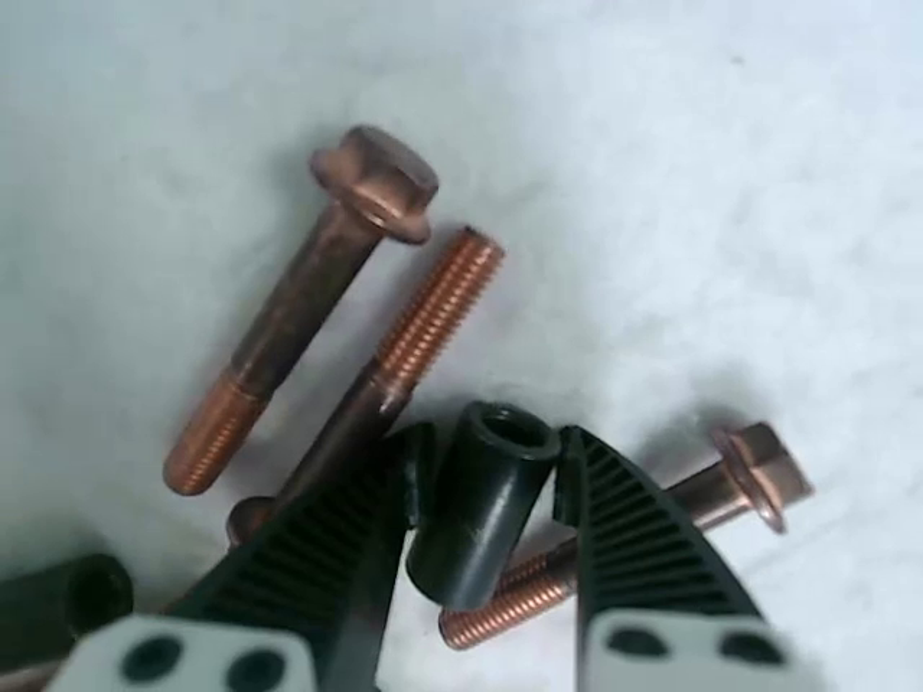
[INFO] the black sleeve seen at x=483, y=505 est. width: 0.018 meters.
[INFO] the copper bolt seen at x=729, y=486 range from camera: 0.125 meters.
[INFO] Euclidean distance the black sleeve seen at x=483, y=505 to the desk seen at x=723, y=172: 0.074 meters.
